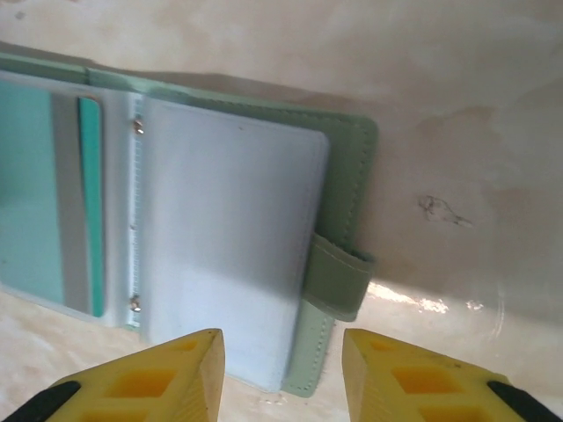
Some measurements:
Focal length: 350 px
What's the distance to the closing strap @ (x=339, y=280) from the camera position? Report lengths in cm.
10.3 cm or so.
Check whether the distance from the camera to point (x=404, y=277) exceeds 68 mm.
yes
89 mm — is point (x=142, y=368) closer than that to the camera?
yes
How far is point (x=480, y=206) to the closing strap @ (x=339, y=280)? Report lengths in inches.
Somewhere around 1.8 in.
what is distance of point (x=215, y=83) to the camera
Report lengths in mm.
It's roughly 111 mm from the lens.
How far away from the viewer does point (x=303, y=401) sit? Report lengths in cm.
Roughly 13.8 cm from the viewpoint.
